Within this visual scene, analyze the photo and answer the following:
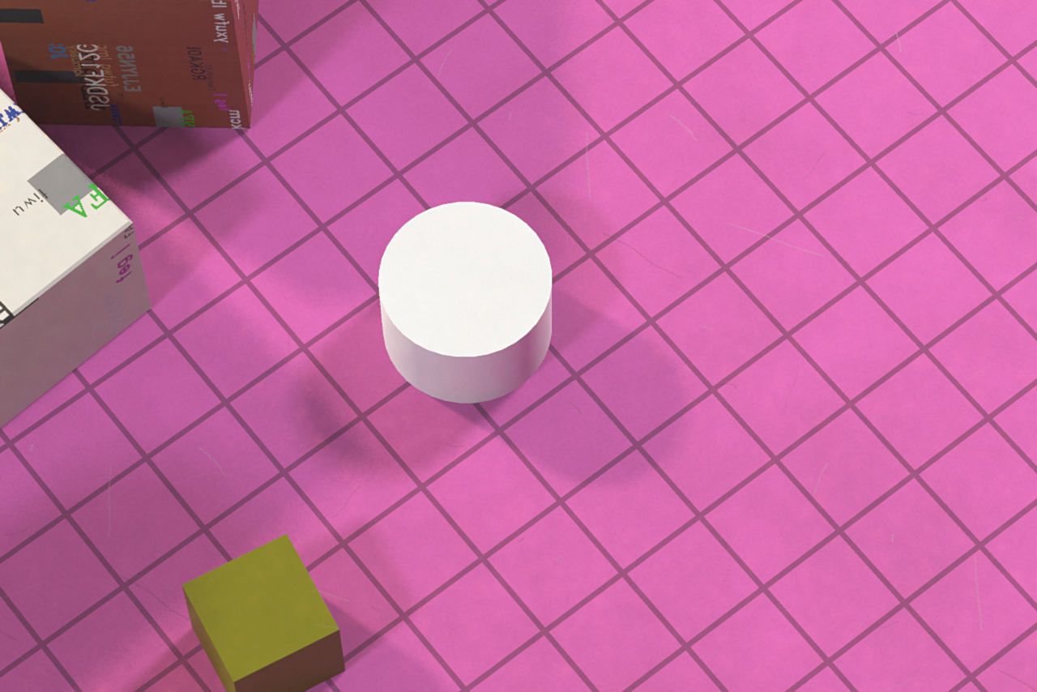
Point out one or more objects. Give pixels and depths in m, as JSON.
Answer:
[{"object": "cube", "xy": [265, 622], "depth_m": 0.926}]

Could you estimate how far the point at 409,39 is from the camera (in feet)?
3.396

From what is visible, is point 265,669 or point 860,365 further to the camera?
point 860,365

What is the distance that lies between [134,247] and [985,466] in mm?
236

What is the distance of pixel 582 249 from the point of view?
1006 millimetres

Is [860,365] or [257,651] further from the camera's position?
[860,365]

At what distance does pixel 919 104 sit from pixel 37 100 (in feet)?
0.813

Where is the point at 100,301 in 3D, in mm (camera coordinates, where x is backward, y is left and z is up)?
(-972, 112, 12)

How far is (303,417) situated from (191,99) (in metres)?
0.097

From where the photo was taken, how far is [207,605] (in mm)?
928

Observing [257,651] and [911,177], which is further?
[911,177]

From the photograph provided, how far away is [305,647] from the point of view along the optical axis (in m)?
0.924

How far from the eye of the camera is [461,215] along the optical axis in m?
0.977

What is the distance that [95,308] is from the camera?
97.2cm

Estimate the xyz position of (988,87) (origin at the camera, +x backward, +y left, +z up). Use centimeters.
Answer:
(-102.7, -13.3, 7.3)

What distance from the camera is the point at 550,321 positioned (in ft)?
3.227

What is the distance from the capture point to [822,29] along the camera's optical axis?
3.397 ft

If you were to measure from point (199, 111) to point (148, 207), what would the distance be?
0.100 ft
